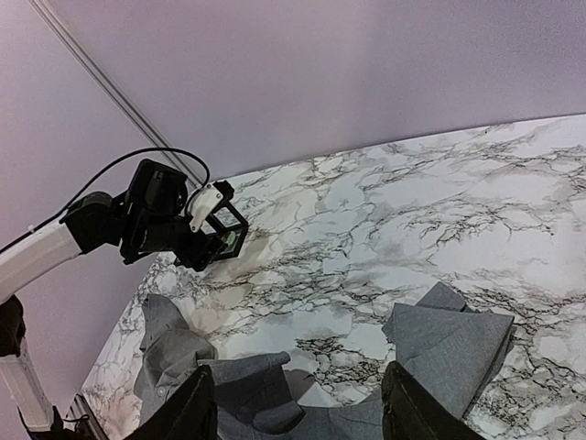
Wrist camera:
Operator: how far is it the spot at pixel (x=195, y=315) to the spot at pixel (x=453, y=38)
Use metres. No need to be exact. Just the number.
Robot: 0.62
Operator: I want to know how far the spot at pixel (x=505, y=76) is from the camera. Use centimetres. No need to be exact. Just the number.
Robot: 36
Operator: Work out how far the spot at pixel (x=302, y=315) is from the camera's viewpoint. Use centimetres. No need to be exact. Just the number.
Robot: 40
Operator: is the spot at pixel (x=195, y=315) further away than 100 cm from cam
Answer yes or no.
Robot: no
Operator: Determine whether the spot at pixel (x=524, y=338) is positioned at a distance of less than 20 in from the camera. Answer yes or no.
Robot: yes
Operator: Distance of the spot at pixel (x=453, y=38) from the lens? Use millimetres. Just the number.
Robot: 353
